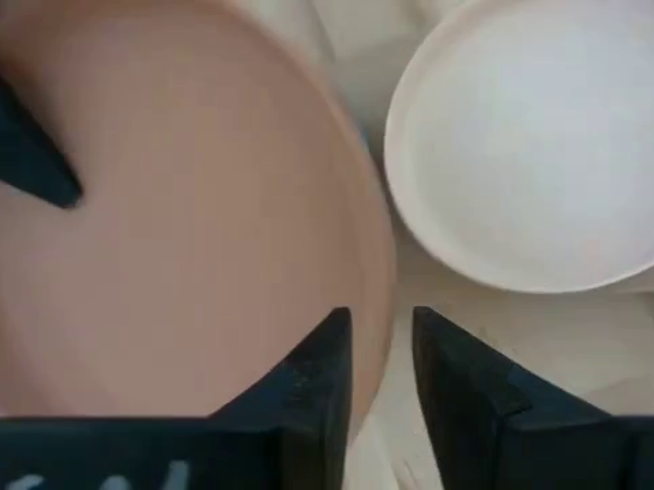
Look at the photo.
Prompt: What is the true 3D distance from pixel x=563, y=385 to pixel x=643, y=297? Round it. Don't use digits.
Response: seven centimetres

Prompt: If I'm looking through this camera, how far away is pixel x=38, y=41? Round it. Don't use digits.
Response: sixteen centimetres

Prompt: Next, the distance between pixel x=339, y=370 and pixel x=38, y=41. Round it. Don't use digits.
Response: sixteen centimetres

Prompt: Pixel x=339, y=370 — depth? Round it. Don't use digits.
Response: eight centimetres

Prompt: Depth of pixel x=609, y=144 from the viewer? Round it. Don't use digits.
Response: twenty-four centimetres

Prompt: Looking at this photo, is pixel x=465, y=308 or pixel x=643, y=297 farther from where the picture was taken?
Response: pixel x=465, y=308

